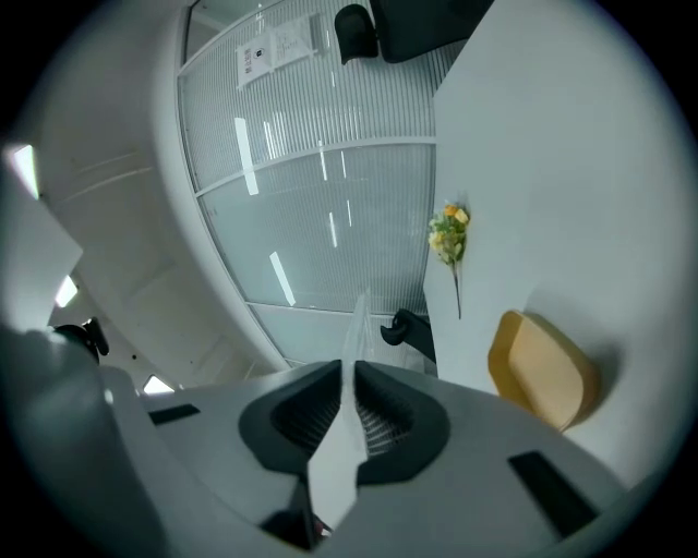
Question: which one is more distant the spot at x=388, y=295 or the spot at x=498, y=273
Answer: spot at x=388, y=295

Question: From where the camera stands, is the spot at x=387, y=204 or the spot at x=498, y=298 closer?
Answer: spot at x=498, y=298

Question: Please report the distance between the lens and the spot at x=267, y=164. [inches]
Answer: 30

